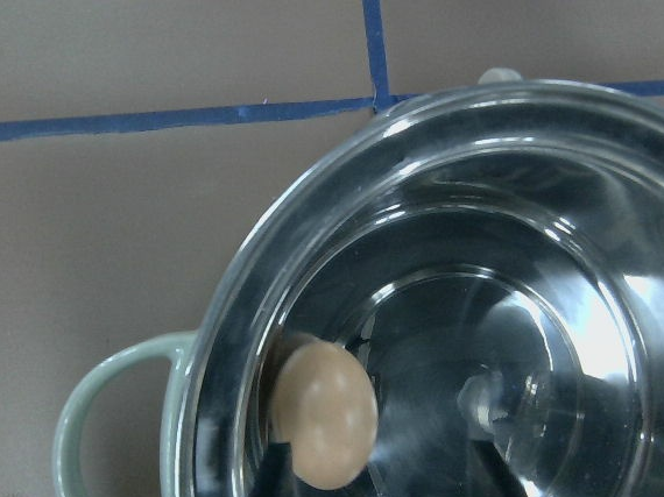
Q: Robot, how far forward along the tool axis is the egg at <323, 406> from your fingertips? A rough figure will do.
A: roughly 5 cm
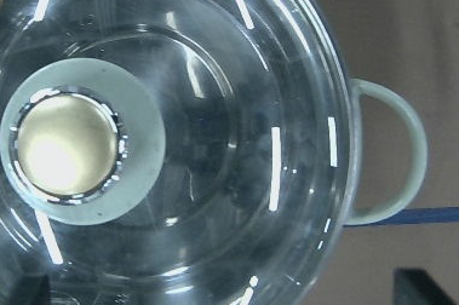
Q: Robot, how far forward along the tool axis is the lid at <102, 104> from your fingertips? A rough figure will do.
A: roughly 6 cm
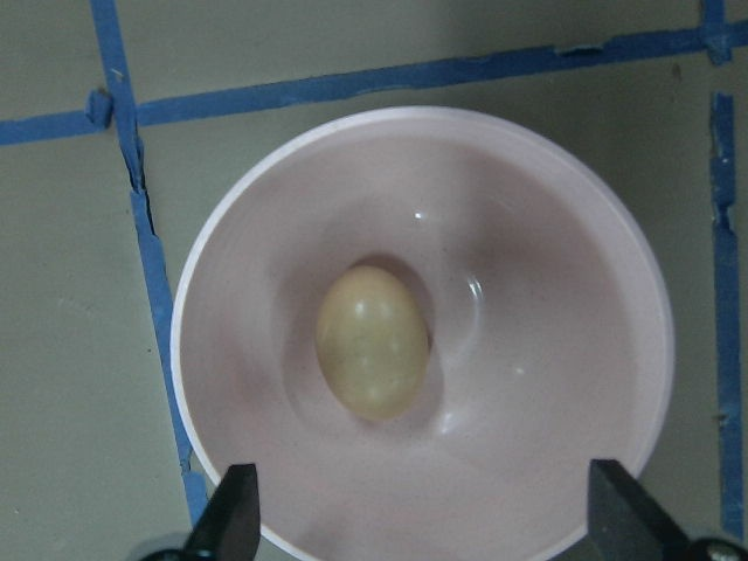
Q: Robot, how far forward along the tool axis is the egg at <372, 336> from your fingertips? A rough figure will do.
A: roughly 4 cm
